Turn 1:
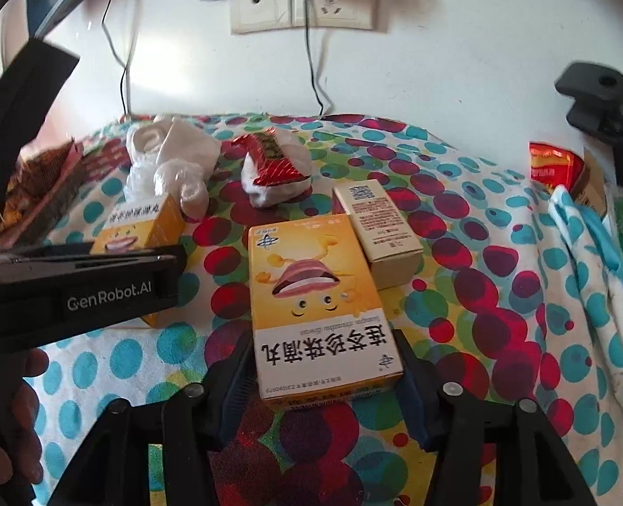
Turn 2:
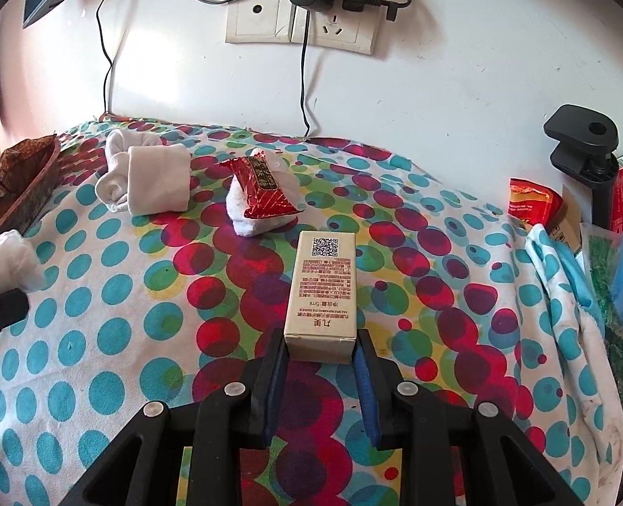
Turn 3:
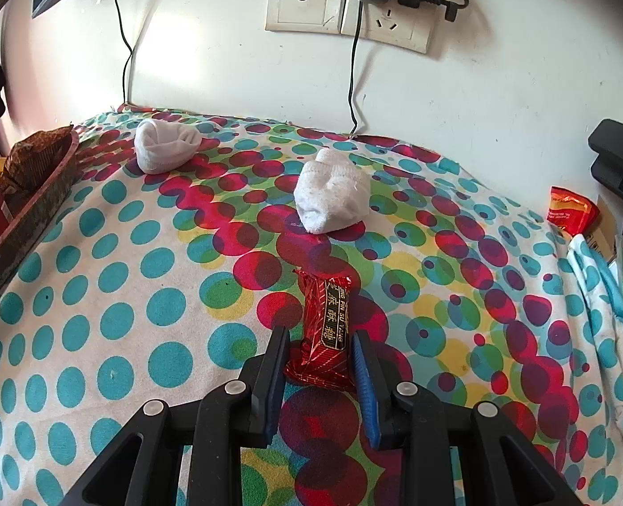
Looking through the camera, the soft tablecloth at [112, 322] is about 122 mm away.
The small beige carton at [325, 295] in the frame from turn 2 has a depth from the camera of 115 mm.
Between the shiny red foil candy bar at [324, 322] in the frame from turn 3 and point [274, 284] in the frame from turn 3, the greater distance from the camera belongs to point [274, 284] in the frame from turn 3.
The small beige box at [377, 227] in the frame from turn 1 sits 133 mm from the camera.
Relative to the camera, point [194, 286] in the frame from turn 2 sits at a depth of 152 mm.
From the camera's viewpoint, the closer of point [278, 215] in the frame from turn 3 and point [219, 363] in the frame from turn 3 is point [219, 363] in the frame from turn 3.
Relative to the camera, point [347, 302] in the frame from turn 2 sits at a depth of 113 mm.
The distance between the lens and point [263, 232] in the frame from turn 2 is 189 mm.
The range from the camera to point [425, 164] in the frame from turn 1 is 231 mm.
